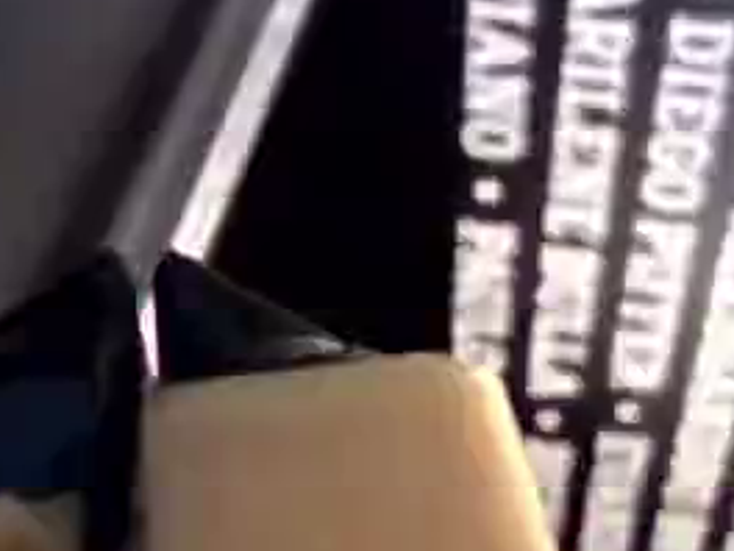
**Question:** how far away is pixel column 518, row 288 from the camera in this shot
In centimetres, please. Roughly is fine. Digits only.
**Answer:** 80

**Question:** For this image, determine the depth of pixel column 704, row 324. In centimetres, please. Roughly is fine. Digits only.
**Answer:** 77

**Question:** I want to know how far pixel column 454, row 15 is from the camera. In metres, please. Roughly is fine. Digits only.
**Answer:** 0.68

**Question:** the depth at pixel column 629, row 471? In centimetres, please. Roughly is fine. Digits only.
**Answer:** 88

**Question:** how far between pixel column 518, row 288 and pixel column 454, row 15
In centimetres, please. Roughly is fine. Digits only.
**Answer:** 17

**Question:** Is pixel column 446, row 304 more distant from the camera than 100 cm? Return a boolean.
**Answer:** False

